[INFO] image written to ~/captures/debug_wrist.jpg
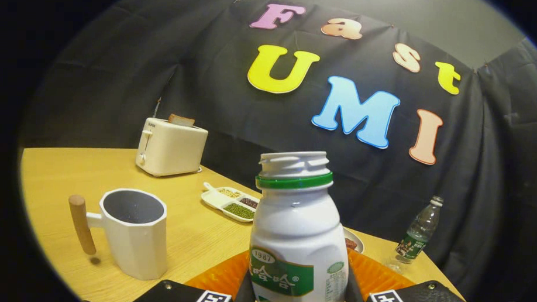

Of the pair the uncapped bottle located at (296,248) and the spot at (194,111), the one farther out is the spot at (194,111).
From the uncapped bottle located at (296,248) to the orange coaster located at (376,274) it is 2.3in.
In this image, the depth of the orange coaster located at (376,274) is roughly 2.9in.
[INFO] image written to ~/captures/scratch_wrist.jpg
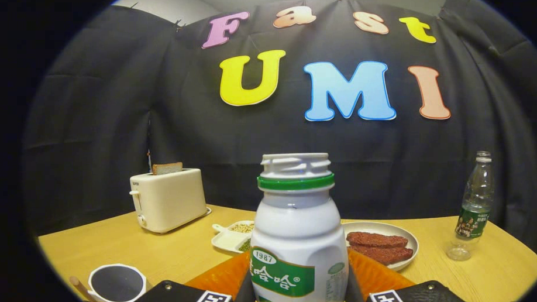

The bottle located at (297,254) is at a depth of 2.9in.
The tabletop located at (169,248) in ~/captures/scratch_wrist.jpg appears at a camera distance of 12.5in.
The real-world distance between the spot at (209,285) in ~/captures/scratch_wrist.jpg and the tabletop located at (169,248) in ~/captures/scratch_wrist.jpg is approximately 13.2in.
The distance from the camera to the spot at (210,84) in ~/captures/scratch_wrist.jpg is 31.1in.
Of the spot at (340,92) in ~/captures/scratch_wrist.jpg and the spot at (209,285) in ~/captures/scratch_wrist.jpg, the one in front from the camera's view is the spot at (209,285) in ~/captures/scratch_wrist.jpg.
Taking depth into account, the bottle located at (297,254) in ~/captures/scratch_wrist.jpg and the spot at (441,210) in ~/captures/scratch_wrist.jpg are 30.6in apart.
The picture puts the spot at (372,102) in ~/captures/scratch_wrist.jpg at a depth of 23.1in.
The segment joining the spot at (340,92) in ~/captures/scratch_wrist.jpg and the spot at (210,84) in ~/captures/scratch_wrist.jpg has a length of 21.6in.
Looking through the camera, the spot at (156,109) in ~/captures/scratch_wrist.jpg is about 34.4in away.
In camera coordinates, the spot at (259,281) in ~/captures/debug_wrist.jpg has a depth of 3.2in.
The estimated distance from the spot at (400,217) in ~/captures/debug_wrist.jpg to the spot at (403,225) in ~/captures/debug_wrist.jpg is 1.8in.
